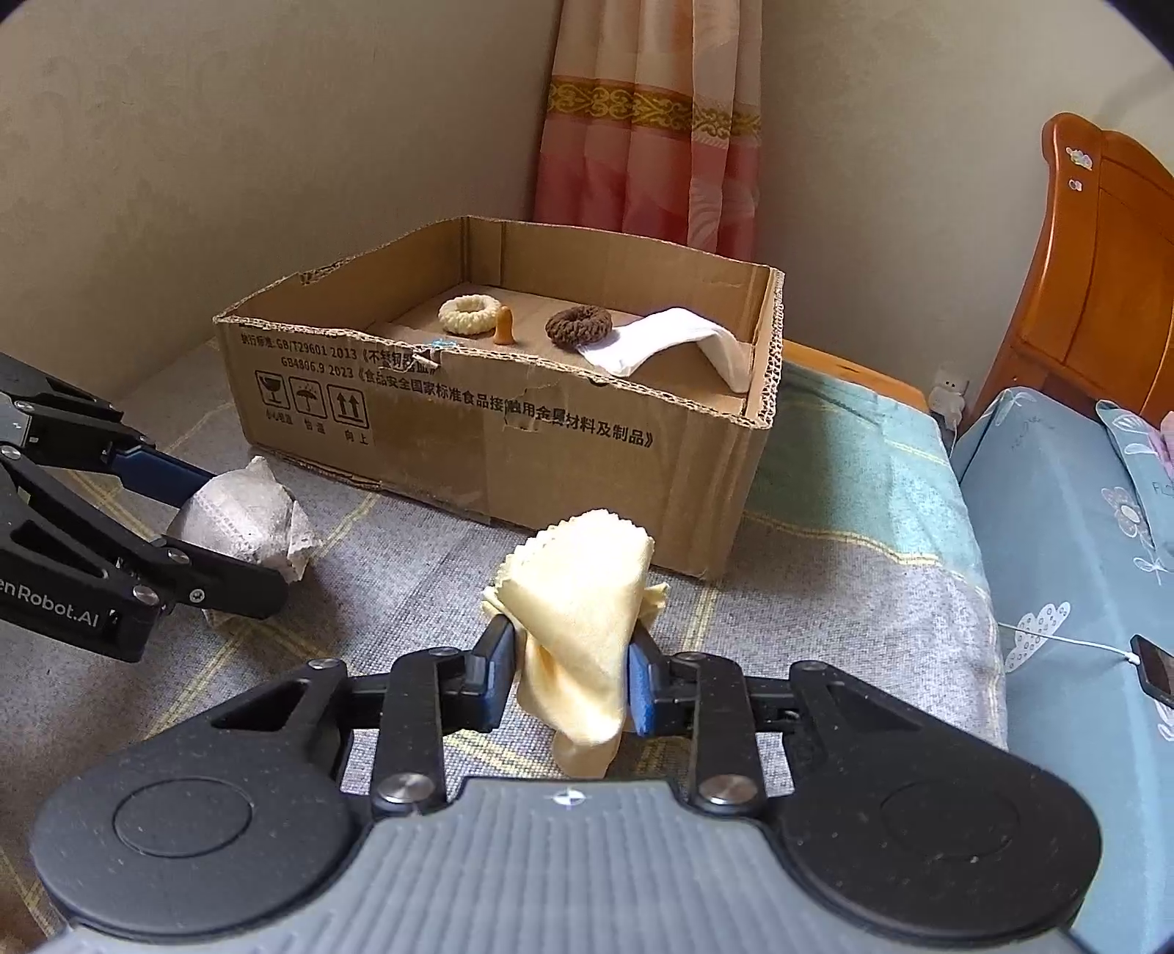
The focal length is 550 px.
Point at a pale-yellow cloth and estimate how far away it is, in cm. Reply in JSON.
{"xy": [572, 591], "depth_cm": 13.2}
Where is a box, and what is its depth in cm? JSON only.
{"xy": [348, 379], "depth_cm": 20.9}
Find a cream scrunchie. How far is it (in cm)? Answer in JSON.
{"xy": [467, 316], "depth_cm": 33.7}
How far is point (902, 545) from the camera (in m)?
0.245
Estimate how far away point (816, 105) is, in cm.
81.7
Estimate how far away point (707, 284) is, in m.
0.371
